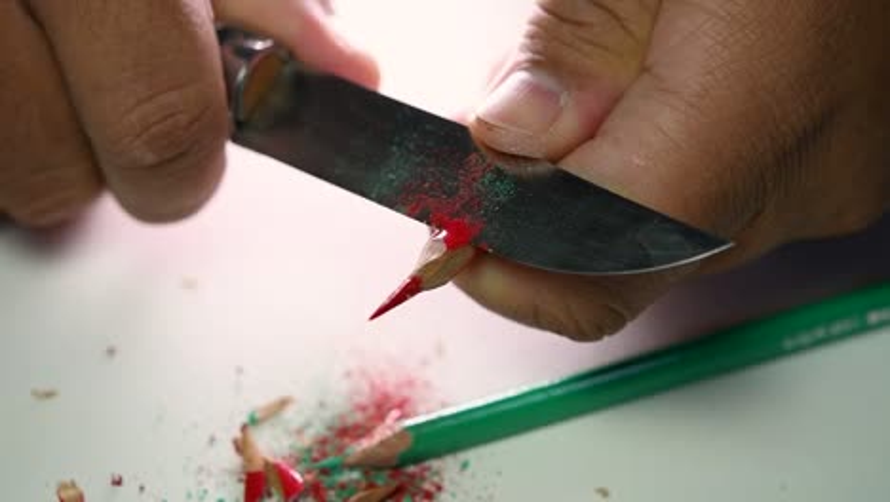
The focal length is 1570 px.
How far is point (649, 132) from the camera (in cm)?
26.3
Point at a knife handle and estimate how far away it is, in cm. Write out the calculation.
Pixel: (248, 69)
Opposite edges: (246, 120), (248, 33)
Apparent size = sqrt((248 - 246)^2 + (120 - 33)^2) = 87 px
Actual size ≈ 1.6 cm
Distance = focal length * actual size / apparent size = 1570 * 1.6 / 87 = 28.9 cm
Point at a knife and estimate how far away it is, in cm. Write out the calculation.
Pixel: (442, 172)
Opposite edges: (229, 84), (708, 255)
Apparent size = sqrt((708 - 229)^2 + (255 - 84)^2) = 509 px
Actual size ≈ 8.6 cm
Distance = focal length * actual size / apparent size = 1570 * 8.6 / 509 = 26.5 cm
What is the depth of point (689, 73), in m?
0.265
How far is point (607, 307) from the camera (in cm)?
27.2
